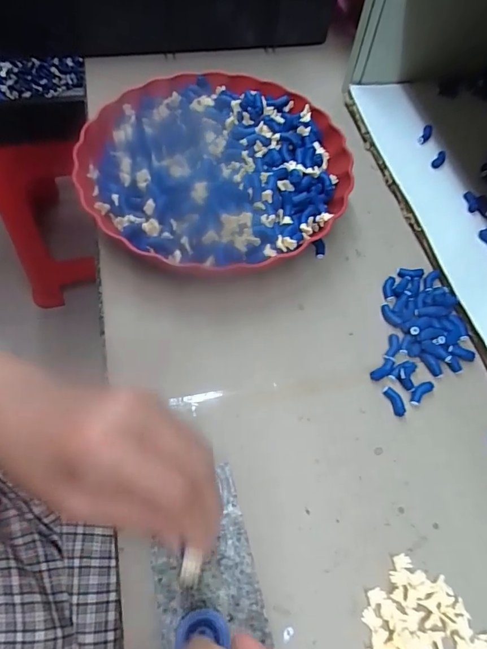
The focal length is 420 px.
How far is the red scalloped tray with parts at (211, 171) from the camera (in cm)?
40.1
